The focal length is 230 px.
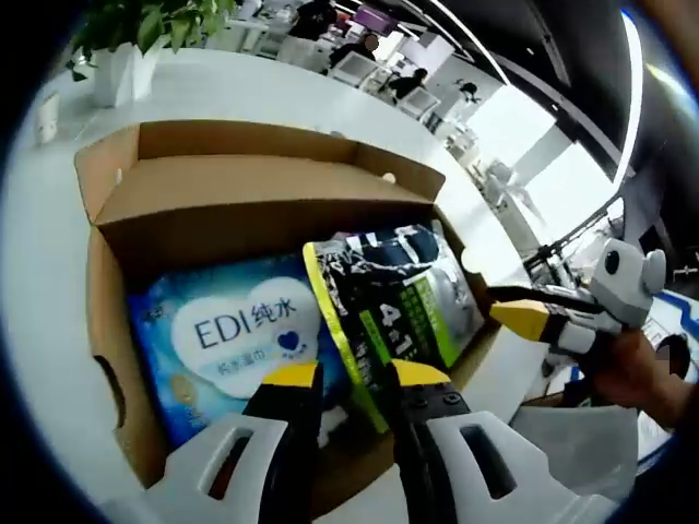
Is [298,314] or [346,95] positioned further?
[346,95]

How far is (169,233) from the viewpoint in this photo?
3.73 inches

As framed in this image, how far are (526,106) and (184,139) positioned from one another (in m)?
6.04

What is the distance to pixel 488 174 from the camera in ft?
11.89

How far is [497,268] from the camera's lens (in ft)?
1.65

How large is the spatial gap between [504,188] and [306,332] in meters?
4.01

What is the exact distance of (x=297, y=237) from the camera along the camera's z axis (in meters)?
0.17

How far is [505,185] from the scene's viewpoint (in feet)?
11.01

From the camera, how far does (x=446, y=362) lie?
0.15 meters

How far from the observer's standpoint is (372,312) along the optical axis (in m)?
0.14

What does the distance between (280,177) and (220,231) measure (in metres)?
0.07

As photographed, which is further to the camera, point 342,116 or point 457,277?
point 342,116

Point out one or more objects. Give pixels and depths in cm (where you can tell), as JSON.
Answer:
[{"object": "blue soft pack", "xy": [235, 338], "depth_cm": 12.8}, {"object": "open cardboard shoe box", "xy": [108, 250]}]

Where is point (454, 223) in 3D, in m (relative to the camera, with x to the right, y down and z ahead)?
(0.218, -0.085, 0.480)

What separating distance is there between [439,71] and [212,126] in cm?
687.9

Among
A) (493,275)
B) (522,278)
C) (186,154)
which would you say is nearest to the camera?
(186,154)

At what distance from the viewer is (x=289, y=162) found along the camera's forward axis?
0.24 meters

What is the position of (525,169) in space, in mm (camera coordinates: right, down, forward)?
(3545, -1929, 3637)
